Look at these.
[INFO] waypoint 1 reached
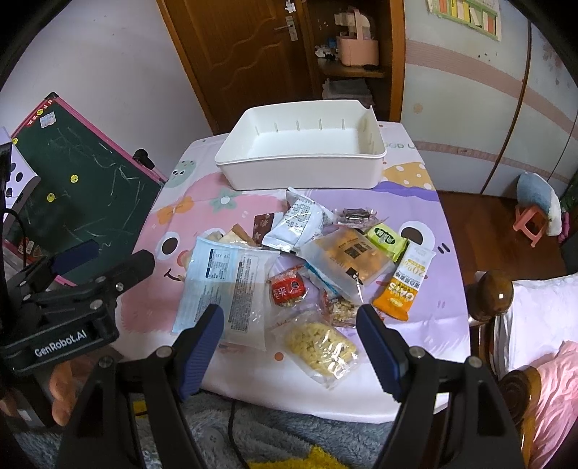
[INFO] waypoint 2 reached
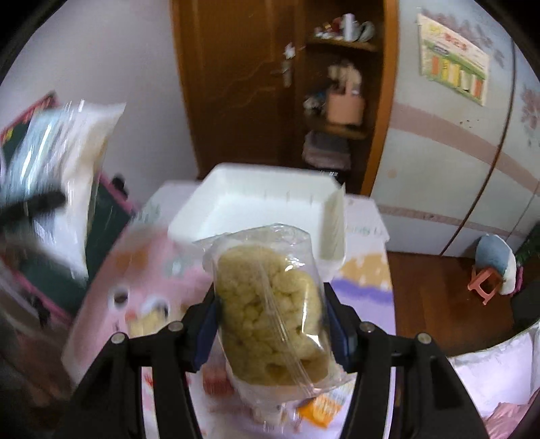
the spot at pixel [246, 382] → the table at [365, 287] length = 0.32m
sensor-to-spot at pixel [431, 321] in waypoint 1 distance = 0.25m
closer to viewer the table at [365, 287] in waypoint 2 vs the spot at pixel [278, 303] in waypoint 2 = the spot at pixel [278, 303] in waypoint 2
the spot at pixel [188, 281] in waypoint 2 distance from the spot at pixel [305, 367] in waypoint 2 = 0.34m
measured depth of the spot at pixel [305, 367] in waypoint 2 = 0.08m
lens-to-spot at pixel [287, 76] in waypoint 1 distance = 1.17m
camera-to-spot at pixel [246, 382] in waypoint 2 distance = 0.09m
